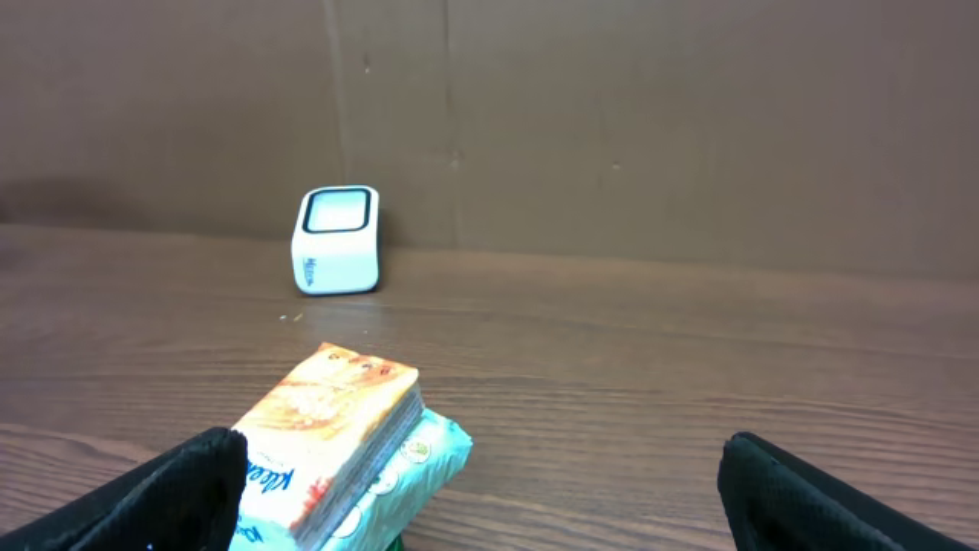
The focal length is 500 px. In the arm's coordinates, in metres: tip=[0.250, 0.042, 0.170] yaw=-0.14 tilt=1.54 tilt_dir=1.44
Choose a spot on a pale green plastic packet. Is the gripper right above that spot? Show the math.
Pale green plastic packet: at (426, 461)
Going straight down, the gripper lands: below the image
Offset right in the image ~ -0.026 m
Offset up in the image ~ 0.072 m
Image right, in the arm's axes = (cos(yaw), sin(yaw)) = (cos(-0.14), sin(-0.14)) = (0.990, -0.140)
Image up, in the arm's axes = (-sin(yaw), cos(yaw)) = (0.140, 0.990)
Move = offset right * image right + offset up * image up = -0.026 * (0.990, -0.140) + 0.072 * (0.140, 0.990) = (-0.016, 0.075) m
New position = tip + move = (0.250, 0.042) + (-0.016, 0.075) = (0.234, 0.117) m
Distance to move = sqrt((-0.016)**2 + 0.075**2) = 0.077 m
Lined up (within 0.02 m)? 0.077 >= 0.02, so no
